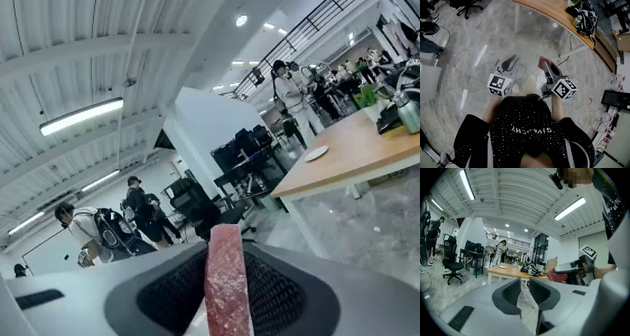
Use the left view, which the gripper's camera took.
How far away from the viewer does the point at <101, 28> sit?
Approximately 136.4 centimetres
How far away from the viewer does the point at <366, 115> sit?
Approximately 81.5 centimetres
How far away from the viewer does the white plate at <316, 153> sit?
Approximately 90.4 centimetres
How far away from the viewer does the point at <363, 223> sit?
Approximately 105.3 centimetres
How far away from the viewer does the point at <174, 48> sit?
Approximately 236.0 centimetres
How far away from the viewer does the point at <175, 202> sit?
Approximately 219.3 centimetres
